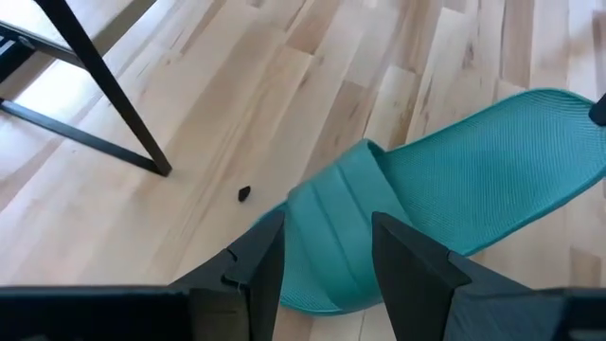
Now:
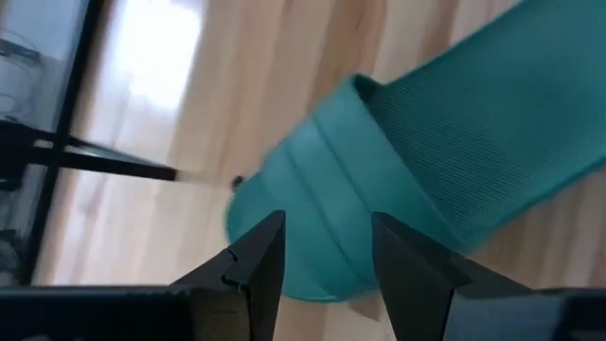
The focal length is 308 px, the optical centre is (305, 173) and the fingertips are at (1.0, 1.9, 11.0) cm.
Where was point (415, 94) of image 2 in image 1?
[411, 162]
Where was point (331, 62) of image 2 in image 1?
[333, 132]
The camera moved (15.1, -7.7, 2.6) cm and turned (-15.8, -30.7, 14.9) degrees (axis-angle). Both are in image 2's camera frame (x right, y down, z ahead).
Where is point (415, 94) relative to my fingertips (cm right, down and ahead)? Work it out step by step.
In image 1: (411, 162)
Lens distortion: small
Without the rotation = (411, 162) rotated by (15.8, 30.7, -14.9) degrees = (663, -29)
Parallax in x = 663 − 415 = 248 px
Pixels from centre = 663 − 305 = 358 px
Depth = (focal length × move right − pixels from centre × move ahead) ÷ parallax = (308 × 15.1 − 358 × 2.6) ÷ 248 = (4650.8 − 930.8) ÷ 248 = 3720 ÷ 248 = 15.0 cm
Right of the camera = (x − centre x) × depth ÷ focal length = (415 − 305) × 15.0 ÷ 308 = 5.4 cm
Down from the camera = (y − centre y) × depth ÷ focal length = (94 − 173) × 15.0 ÷ 308 = -3.8 cm
From the fingertips = (right, down, depth) − fingertips = (5.4, -3.8, 15.0) − (1.0, 1.9, 11.0) = (4.4, -5.7, 4.0) cm
Would the fingertips close on that exact spot? no
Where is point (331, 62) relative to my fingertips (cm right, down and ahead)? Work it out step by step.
In image 1: (333, 132)
Lens distortion: small
Without the rotation = (333, 132) rotated by (15.8, 30.7, -14.9) degrees = (509, -17)
Parallax in x = 509 − 331 = 178 px
Pixels from centre = 509 − 305 = 204 px
Depth = (focal length × move right − pixels from centre × move ahead) ÷ parallax = (308 × 15.1 − 204 × 2.6) ÷ 178 = (4650.8 − 530.4) ÷ 178 = 4120.4 ÷ 178 = 23.1 cm
Right of the camera = (x − centre x) × depth ÷ focal length = (331 − 305) × 23.1 ÷ 308 = 2.0 cm
Down from the camera = (y − centre y) × depth ÷ focal length = (62 − 173) × 23.1 ÷ 308 = -8.3 cm
From the fingertips = (right, down, depth) − fingertips = (2.0, -8.3, 23.1) − (1.0, 1.9, 11.0) = (1.0, -10.2, 12.1) cm
Would the fingertips close on that exact spot? no
